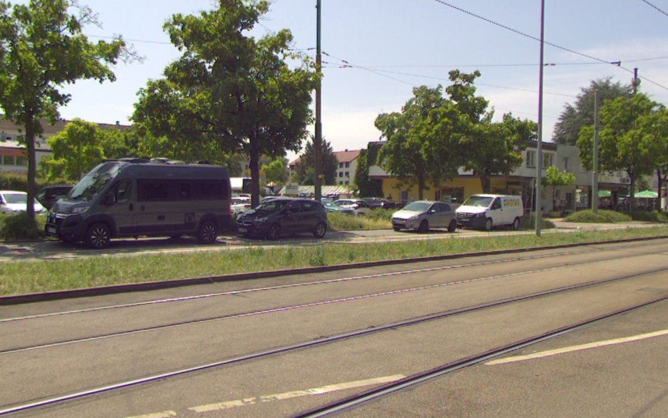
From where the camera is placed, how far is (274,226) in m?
22.8

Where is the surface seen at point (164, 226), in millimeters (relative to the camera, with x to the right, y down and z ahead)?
(-5322, 554, 19011)

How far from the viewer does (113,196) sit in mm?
17552

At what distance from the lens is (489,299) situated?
968 cm

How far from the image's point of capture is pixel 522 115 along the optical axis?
42.7 m

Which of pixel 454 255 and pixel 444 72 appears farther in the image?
pixel 444 72

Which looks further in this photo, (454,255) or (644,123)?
(644,123)

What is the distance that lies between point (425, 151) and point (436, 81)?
8.61 m

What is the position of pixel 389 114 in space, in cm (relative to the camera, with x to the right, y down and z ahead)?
(399, -671, 4673)

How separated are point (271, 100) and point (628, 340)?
18.4m

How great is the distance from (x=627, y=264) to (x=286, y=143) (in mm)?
14326

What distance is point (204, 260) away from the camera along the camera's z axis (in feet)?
37.8

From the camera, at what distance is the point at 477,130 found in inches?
1504

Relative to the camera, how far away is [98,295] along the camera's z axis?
8.36 meters

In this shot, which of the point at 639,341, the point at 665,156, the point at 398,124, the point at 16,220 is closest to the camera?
the point at 639,341

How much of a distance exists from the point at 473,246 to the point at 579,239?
710cm

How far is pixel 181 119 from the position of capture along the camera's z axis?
2552 cm

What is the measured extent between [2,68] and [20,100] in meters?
1.58

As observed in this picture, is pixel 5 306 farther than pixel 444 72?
No

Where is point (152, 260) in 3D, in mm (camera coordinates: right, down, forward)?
(-3286, 899, 10917)

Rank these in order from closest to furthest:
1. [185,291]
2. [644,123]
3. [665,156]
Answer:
[185,291] → [644,123] → [665,156]

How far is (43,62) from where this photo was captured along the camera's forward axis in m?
18.5

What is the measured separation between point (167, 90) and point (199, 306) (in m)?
18.3
